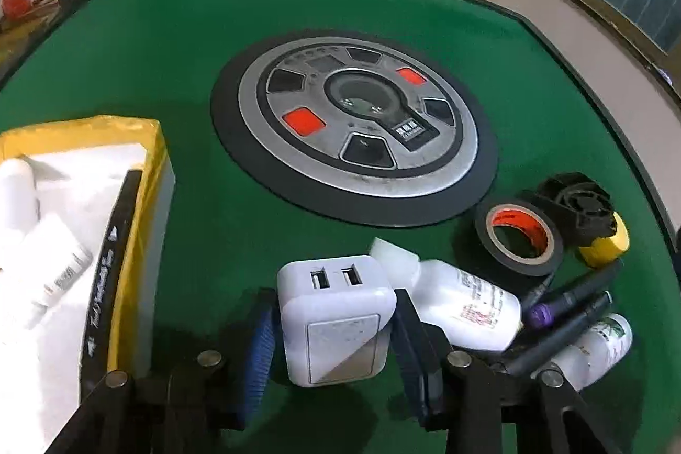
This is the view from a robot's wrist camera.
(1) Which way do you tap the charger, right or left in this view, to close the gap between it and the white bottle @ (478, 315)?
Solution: right
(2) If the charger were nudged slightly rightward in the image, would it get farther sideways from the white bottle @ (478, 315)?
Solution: no
